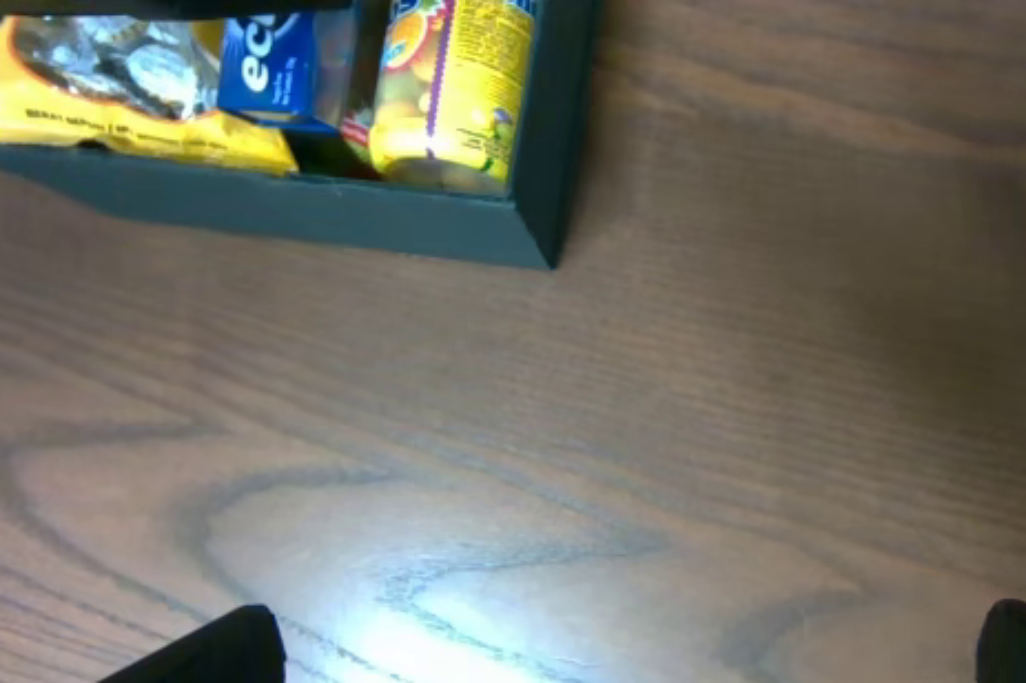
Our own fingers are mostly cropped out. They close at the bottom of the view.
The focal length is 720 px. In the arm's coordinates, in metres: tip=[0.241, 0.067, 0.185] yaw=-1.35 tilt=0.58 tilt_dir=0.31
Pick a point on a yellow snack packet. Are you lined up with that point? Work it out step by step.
Yellow snack packet: at (83, 78)
Going straight down, the gripper lands at: (651, 558)
Gap right in the image: about -0.188 m
Gap up in the image: about 0.160 m
Image right, in the arm's axes = (cos(yaw), sin(yaw)) = (cos(-1.35), sin(-1.35)) = (0.219, -0.976)
Image up, in the arm's axes = (-sin(yaw), cos(yaw)) = (0.976, 0.219)
Move = gap right * image right + gap up * image up = -0.188 * (0.219, -0.976) + 0.160 * (0.976, 0.219) = (0.115, 0.219) m
Goal = tip + move = (0.241, 0.067) + (0.115, 0.219) = (0.356, 0.286) m
Length of the move = sqrt(0.115^2 + 0.219^2) = 0.247 m
Lined up (within 0.02 m)? 0.247 >= 0.02, so no
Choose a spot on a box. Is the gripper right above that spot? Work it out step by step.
Box: at (506, 229)
Going straight down, the gripper lands at: (651, 558)
Gap right in the image: about -0.050 m
Gap up in the image: about 0.117 m
Image right, in the arm's axes = (cos(yaw), sin(yaw)) = (cos(-1.35), sin(-1.35)) = (0.219, -0.976)
Image up, in the arm's axes = (-sin(yaw), cos(yaw)) = (0.976, 0.219)
Move = gap right * image right + gap up * image up = -0.050 * (0.219, -0.976) + 0.117 * (0.976, 0.219) = (0.103, 0.074) m
Goal = tip + move = (0.241, 0.067) + (0.103, 0.074) = (0.344, 0.141) m
Length of the move = sqrt(0.103^2 + 0.074^2) = 0.127 m
Lined up (within 0.02 m)? 0.127 >= 0.02, so no
